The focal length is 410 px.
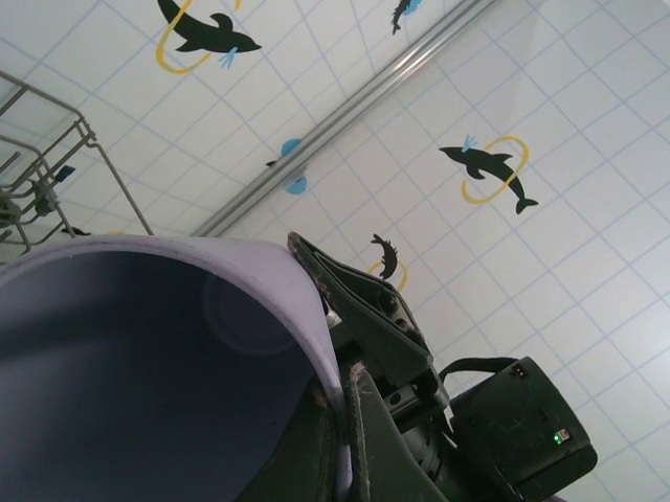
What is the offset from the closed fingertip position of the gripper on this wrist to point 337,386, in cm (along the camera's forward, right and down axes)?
(-1.6, -0.1, -0.7)

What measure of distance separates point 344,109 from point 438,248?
12.17 inches

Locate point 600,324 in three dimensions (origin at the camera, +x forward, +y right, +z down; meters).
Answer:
(0.645, 0.423, 0.114)

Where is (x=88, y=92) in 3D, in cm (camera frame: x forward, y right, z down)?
(45.1, -27.2, -17.8)

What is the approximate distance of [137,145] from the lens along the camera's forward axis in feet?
1.824

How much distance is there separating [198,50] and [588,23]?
650 mm

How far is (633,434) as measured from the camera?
619 millimetres

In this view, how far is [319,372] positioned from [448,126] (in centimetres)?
73.9

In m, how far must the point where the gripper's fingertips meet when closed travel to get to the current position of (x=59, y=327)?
0.080

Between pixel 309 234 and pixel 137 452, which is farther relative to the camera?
pixel 309 234

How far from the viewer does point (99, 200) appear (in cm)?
59.5

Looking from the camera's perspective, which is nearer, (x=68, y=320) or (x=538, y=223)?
(x=68, y=320)

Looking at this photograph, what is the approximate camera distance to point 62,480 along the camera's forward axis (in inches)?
4.21

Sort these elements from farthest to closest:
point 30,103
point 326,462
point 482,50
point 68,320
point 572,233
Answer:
point 482,50, point 572,233, point 30,103, point 68,320, point 326,462

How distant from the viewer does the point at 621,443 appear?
62.1cm

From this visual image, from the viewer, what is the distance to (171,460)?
12.8 cm

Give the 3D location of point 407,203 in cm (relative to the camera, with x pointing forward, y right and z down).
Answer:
(74.6, 13.4, -9.0)

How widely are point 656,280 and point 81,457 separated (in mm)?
772

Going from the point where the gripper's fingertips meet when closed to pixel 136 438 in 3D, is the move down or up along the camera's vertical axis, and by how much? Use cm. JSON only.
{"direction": "down", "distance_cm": 2.6}

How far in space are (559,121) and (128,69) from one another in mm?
658

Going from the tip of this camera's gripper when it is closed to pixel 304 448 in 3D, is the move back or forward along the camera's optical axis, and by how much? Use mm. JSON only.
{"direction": "back", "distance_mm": 32}

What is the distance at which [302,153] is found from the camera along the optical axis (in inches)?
30.81

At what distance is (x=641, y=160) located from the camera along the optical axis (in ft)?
2.140

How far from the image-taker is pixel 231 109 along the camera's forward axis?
1.993 feet

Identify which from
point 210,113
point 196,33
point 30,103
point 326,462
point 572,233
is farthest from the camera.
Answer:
point 572,233

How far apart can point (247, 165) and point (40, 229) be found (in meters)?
0.337
